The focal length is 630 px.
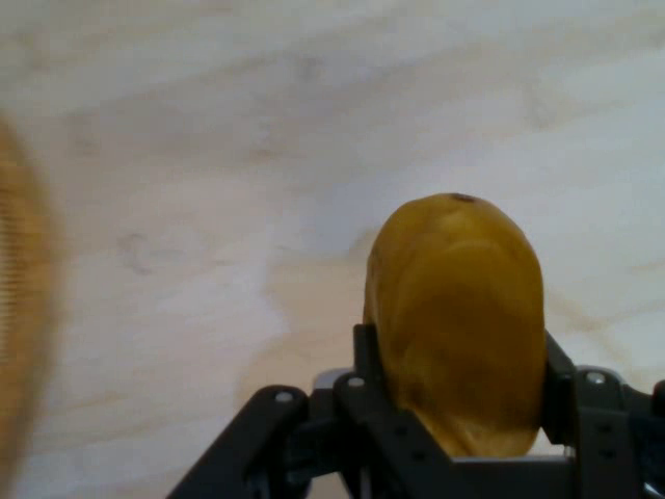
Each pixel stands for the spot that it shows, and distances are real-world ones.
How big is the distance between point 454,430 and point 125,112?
0.832 feet

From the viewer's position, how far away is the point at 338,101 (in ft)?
1.048

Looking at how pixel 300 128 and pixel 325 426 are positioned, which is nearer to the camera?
pixel 325 426

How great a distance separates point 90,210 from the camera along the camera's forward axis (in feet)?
1.098

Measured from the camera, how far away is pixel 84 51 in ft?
1.088

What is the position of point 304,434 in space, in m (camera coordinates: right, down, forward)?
(-0.006, 0.039, 0.132)

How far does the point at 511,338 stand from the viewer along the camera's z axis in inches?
5.78

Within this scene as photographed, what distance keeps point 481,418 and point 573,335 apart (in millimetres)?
180

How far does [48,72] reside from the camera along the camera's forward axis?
0.334 metres

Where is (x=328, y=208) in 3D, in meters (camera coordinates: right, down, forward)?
(-0.002, -0.021, 0.322)

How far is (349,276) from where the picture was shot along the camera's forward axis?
322 mm

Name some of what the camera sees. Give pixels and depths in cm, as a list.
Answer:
- potato [458, 322]: 14.7 cm

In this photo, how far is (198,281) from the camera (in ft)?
1.083

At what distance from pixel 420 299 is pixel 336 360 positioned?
182mm

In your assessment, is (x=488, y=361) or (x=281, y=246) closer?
(x=488, y=361)

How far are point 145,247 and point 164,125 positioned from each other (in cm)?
6.5

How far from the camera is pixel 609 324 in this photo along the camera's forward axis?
0.309 m
